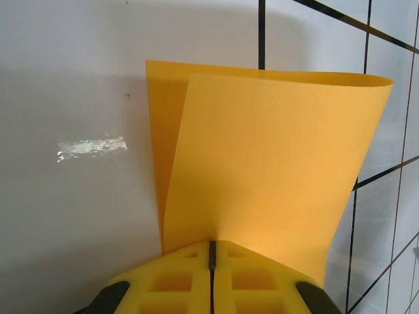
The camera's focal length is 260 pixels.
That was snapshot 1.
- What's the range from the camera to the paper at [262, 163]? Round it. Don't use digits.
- nine centimetres
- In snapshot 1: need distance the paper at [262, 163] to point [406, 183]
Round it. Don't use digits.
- twenty-four centimetres
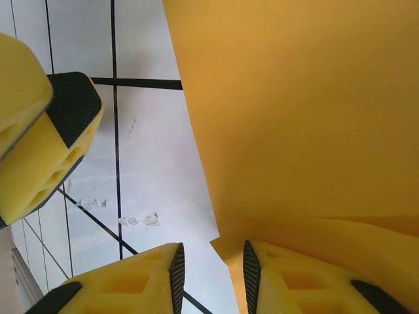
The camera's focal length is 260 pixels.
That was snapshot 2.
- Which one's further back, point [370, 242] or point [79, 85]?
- point [79, 85]
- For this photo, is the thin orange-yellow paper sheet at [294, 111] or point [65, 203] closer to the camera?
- the thin orange-yellow paper sheet at [294, 111]
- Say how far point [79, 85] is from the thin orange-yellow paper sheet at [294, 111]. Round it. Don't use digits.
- eight centimetres
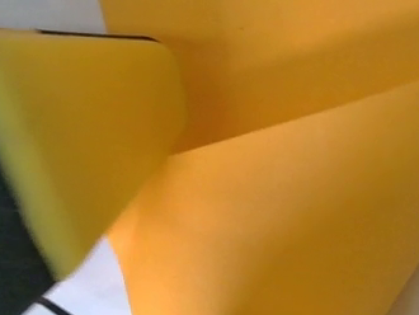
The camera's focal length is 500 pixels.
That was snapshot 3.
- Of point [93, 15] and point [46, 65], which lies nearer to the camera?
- point [46, 65]
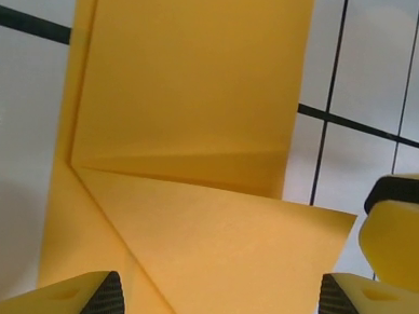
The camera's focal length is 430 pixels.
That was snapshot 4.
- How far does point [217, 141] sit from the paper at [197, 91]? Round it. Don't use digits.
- two centimetres
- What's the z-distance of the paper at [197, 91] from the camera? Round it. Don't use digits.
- thirteen centimetres
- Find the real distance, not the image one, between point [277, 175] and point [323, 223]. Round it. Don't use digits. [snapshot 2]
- two centimetres
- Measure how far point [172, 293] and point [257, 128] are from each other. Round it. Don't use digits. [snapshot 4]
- six centimetres
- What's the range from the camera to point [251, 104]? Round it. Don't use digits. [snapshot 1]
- eight centimetres
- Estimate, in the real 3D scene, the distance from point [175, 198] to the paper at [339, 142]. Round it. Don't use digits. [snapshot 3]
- four centimetres
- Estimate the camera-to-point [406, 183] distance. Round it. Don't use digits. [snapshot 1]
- twenty-five centimetres
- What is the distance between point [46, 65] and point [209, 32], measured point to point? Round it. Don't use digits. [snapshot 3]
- five centimetres
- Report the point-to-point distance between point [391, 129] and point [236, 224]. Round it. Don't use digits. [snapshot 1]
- eighteen centimetres
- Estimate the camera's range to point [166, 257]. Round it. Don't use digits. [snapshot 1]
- eight centimetres
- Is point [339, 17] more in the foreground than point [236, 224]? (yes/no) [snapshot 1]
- no
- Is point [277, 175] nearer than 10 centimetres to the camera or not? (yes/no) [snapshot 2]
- yes
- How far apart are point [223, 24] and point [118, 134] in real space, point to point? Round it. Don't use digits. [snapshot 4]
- five centimetres
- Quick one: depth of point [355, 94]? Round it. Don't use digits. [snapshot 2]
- six centimetres
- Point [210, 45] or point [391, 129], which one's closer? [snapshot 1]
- point [210, 45]
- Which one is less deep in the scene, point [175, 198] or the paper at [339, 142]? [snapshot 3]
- the paper at [339, 142]
